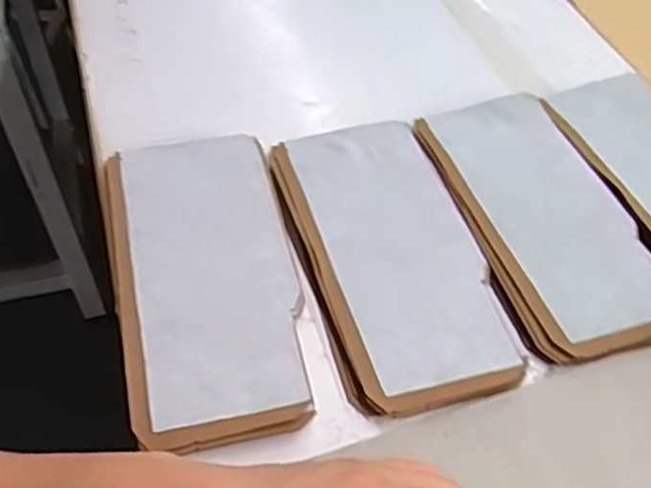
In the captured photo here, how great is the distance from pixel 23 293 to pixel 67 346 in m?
0.13

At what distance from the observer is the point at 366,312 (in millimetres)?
421

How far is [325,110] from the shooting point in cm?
56.5

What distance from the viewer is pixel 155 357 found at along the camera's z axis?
39.4 cm

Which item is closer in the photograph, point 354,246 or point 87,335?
point 354,246

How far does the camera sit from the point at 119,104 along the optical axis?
21.12 inches

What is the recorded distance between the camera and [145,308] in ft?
1.36

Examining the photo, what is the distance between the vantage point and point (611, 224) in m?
0.46

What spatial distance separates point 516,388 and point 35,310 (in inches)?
38.65

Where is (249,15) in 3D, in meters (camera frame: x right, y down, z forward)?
(-0.067, -0.203, 0.620)

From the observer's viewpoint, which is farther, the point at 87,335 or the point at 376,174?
the point at 87,335

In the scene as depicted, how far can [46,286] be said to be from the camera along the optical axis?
3.811 feet

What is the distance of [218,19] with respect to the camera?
2.023 ft

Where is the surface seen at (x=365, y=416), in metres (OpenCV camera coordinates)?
(0.022, 0.095, 0.383)

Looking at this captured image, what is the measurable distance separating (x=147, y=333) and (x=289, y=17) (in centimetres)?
34.5

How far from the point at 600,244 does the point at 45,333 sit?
39.46 inches

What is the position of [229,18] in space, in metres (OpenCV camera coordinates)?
(-0.085, -0.198, 0.617)

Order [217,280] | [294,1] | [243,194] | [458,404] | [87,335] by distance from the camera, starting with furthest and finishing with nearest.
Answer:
[87,335] > [294,1] > [243,194] > [217,280] > [458,404]

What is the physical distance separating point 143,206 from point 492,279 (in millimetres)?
231

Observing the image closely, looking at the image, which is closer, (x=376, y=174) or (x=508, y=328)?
(x=508, y=328)

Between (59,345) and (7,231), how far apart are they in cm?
22.3

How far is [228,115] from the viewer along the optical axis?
0.55 m

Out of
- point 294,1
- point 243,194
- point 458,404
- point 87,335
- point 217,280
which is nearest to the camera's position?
point 458,404
